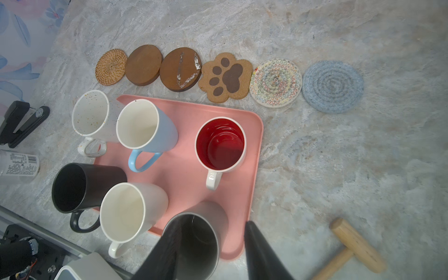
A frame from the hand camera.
- how far forward must the claw go to be level with the red-lined cup at (x=220, y=142)
- About 9.1 inches along the axis.
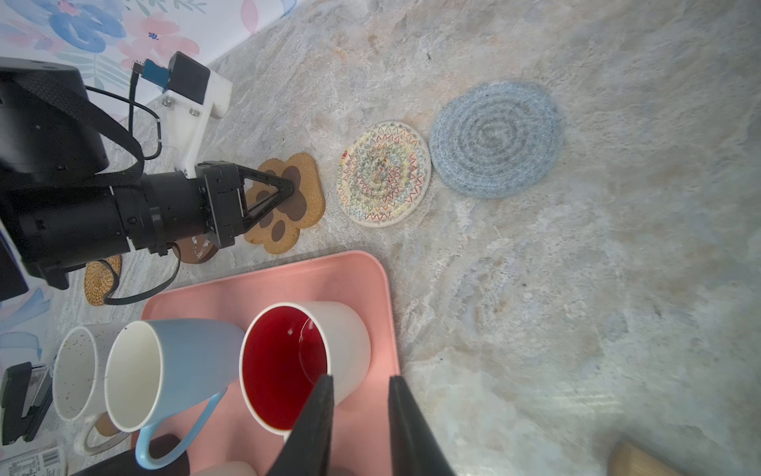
- how far forward must the claw go to be level with the red-lined mug at (x=307, y=339)
- About 5.5 inches along the axis.
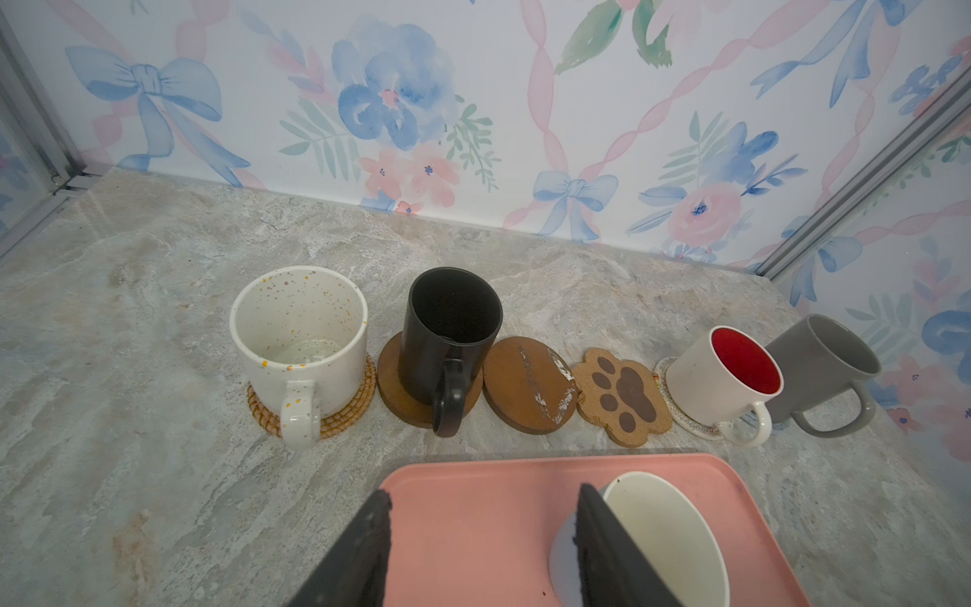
- how far forward must the claw go to be level with the rattan coaster at (x=342, y=420)
- About 6.4 inches along the axis.
